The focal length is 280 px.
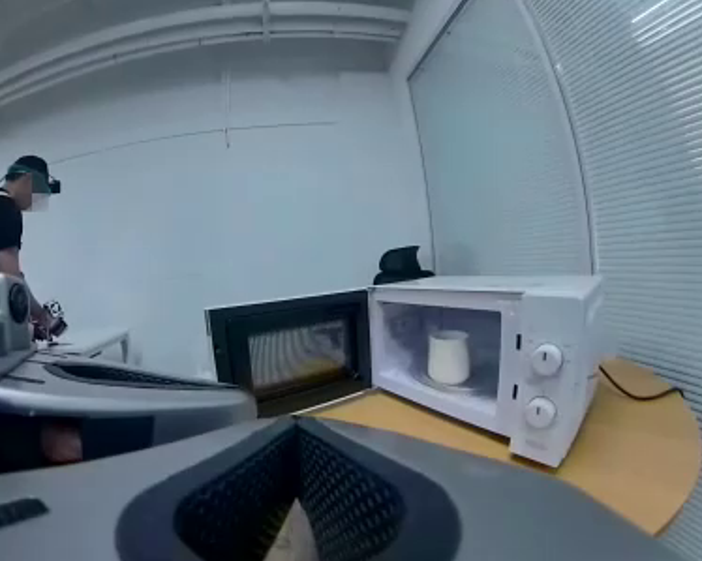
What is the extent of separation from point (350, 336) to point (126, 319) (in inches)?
80.91

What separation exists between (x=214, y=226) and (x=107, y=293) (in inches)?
41.15

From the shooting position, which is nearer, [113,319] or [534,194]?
[534,194]

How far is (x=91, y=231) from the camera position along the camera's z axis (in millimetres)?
1682

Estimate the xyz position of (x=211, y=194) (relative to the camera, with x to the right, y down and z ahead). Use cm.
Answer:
(-104.0, -66.9, 192.7)

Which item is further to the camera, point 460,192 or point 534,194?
point 460,192

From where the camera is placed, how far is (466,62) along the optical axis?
53.02 inches

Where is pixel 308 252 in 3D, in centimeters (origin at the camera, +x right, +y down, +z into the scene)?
(-31.1, -21.2, 209.2)

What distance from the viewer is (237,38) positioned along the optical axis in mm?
1626

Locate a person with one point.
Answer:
(6, 235)

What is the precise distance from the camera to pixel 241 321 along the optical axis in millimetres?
494

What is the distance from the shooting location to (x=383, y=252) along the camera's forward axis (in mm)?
2210

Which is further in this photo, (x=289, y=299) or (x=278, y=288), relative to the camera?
(x=278, y=288)

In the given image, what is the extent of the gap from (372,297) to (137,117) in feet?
8.338

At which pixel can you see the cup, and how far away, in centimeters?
[451, 359], 57.0 centimeters

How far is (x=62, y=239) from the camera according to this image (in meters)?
1.609

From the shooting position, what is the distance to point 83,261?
1665mm

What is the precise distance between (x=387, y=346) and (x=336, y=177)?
5.692 feet

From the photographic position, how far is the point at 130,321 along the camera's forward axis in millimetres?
1770
